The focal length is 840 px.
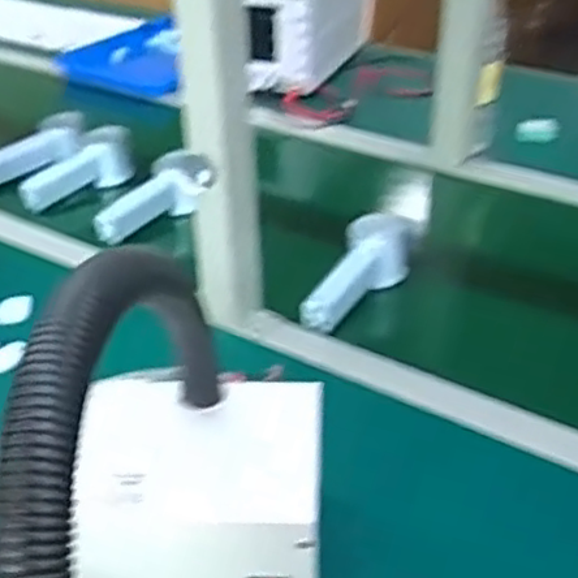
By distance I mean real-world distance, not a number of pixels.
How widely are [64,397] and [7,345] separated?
543 millimetres

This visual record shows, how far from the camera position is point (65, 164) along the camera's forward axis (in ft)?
3.557

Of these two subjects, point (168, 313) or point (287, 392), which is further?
point (287, 392)

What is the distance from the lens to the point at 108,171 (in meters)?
1.115

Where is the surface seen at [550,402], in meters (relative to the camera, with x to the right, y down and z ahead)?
(0.377, 0.167, 1.212)

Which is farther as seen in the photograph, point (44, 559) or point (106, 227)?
point (106, 227)

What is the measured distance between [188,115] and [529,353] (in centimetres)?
71.9

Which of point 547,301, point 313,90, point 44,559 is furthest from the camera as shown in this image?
point 313,90

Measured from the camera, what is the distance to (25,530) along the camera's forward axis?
26.3cm

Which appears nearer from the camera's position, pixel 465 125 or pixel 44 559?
pixel 44 559

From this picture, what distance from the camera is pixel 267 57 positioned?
4.334 feet

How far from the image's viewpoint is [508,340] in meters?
1.247

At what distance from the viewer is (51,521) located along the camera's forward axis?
0.878 ft

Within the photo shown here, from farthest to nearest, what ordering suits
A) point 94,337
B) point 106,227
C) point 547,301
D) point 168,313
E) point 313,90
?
point 313,90
point 547,301
point 106,227
point 168,313
point 94,337

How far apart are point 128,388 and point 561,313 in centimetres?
82.3

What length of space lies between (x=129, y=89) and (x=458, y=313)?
27.91 inches

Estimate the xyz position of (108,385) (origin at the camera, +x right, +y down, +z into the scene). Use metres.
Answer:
(-0.122, 0.066, 0.558)

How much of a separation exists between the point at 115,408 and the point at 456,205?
777 millimetres

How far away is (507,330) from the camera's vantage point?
124.7cm

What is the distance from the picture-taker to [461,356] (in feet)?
4.185

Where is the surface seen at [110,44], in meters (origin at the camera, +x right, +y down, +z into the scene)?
(-0.329, -0.441, 1.594)

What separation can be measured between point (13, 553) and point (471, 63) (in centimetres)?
94.0

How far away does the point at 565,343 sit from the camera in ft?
3.966
